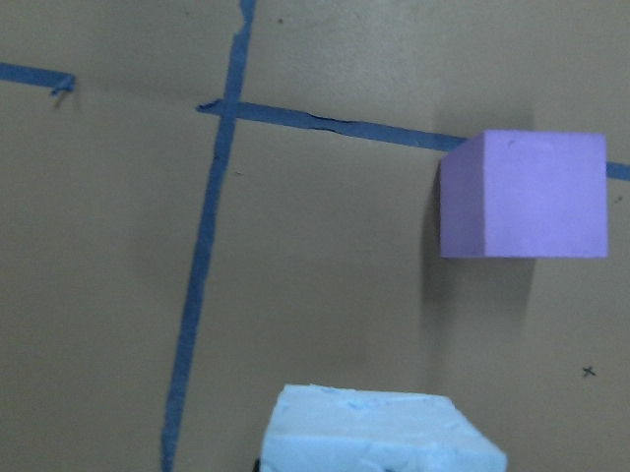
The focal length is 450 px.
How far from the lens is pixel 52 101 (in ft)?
0.843

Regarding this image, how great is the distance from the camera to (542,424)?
0.877 feet

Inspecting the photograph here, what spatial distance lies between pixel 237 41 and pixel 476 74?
0.145 metres

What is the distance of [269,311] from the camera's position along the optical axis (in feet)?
0.852

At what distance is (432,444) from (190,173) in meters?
0.196

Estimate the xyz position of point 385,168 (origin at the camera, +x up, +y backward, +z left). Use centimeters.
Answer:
(3.9, -26.9, -4.1)

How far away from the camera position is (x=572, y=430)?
0.881 ft

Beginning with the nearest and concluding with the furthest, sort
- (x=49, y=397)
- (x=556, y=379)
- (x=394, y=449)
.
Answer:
(x=394, y=449) < (x=49, y=397) < (x=556, y=379)

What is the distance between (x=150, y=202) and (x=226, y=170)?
1.84 inches

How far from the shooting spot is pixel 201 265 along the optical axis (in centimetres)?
25.8

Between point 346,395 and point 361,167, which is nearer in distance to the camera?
point 346,395

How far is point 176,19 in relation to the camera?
0.869 feet

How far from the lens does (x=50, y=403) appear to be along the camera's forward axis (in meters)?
0.248

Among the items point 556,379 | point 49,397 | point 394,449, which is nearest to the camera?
point 394,449

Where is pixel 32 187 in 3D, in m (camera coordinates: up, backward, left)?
(0.026, -0.254, 0.158)

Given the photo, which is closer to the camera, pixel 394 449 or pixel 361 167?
pixel 394 449

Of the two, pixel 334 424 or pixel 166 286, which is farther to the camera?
pixel 166 286

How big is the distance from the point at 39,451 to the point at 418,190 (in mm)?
257

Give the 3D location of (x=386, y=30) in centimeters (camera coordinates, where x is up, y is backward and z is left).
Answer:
(12.3, -27.4, -4.2)

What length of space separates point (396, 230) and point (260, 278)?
0.084 meters

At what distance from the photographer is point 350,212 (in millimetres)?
266

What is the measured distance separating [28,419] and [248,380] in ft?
0.395

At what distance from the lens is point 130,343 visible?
0.829ft
